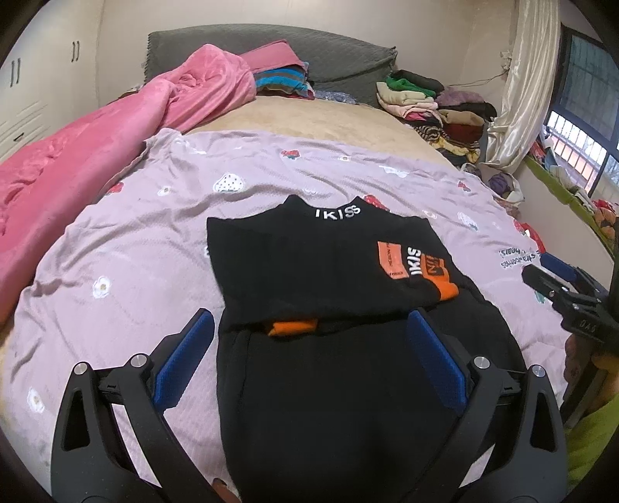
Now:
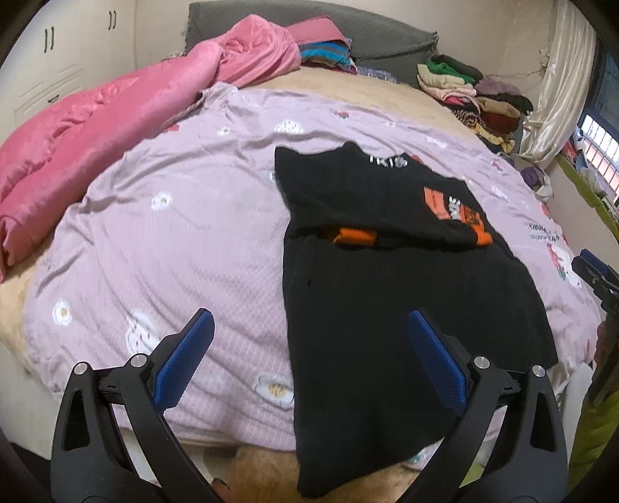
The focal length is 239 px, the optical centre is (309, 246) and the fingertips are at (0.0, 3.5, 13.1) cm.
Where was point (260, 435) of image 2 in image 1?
out of view
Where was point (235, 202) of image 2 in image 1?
[168, 289]
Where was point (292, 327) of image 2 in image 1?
[227, 433]
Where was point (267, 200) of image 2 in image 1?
[200, 284]
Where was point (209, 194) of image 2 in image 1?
[144, 279]
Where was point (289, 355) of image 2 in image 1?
[226, 459]
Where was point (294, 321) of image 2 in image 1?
[229, 427]
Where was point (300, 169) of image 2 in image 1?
[232, 245]
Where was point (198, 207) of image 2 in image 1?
[134, 296]
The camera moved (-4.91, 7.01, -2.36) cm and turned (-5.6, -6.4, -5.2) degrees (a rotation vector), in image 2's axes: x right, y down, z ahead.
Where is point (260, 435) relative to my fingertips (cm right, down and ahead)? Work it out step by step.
Match in image 1: out of view, so can't triangulate
Depth by eye ≈ 14.2 cm
Right of the camera ≈ -3.8 cm
Down from the camera ≈ 14.9 cm
From the fingertips = (right, down, depth) − fingertips = (-3.8, 14.9, 14.2) − (0.0, 3.5, 13.1) = (-3.8, 11.4, 1.1) cm
Between the fingers? no
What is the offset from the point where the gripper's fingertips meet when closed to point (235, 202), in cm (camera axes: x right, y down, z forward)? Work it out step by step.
Match in image 1: (168, 289)
Lens distortion: too large to triangulate
Depth by eye ≈ 29.5 cm
Right of the camera ≈ -9.5 cm
Down from the camera ≈ -5.7 cm
From the fingertips = (right, down, depth) − fingertips = (-9.5, -5.7, 29.5) − (0.0, 3.5, 13.1) = (-9.5, -9.2, 16.4) cm
Between the fingers? no
